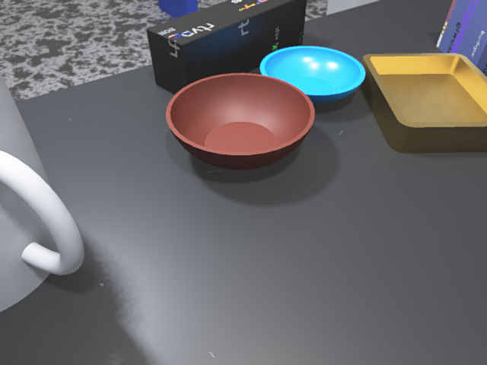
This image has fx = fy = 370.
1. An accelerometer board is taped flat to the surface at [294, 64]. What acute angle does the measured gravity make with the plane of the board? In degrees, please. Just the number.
52
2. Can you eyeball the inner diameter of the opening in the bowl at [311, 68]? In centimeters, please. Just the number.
8.4
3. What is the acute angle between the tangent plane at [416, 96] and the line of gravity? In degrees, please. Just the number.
90
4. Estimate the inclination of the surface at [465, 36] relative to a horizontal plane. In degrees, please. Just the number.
90
